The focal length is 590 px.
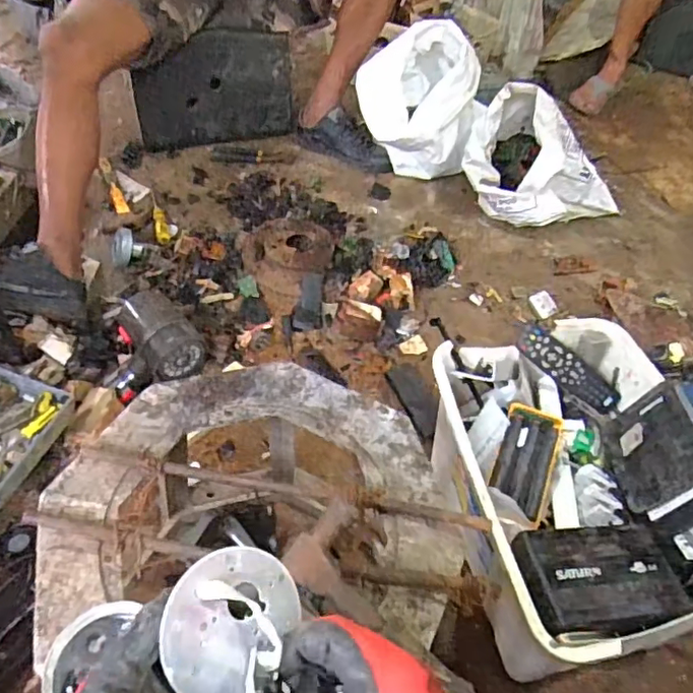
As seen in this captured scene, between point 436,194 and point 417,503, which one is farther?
point 436,194

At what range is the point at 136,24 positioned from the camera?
4.054 feet

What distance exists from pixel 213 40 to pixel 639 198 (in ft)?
3.753

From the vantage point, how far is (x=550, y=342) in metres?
0.893

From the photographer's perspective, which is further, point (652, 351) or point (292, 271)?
point (292, 271)

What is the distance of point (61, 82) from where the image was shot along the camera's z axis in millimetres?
1152

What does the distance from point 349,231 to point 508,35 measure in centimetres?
101.4

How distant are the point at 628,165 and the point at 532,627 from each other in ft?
4.663

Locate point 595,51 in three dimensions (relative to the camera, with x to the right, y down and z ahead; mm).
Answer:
(767, -908, 1809)

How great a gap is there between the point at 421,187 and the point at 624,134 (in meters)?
0.696

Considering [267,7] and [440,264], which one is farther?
[267,7]

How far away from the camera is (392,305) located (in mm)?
1218

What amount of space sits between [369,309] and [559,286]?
46.4cm

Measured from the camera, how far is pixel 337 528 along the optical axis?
538 millimetres

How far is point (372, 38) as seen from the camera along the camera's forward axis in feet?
4.694

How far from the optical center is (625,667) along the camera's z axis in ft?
2.570

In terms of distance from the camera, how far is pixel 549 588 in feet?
2.070

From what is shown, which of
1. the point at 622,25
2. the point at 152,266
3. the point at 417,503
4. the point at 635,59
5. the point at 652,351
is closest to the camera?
the point at 417,503

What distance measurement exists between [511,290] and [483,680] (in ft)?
2.523

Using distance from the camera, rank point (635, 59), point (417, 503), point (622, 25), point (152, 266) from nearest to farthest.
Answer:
point (417, 503) < point (152, 266) < point (622, 25) < point (635, 59)

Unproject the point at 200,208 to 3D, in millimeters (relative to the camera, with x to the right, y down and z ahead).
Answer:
(-353, -333, 1417)

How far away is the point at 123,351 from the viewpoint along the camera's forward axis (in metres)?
1.092

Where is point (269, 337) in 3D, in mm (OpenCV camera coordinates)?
(-153, -17, 1170)
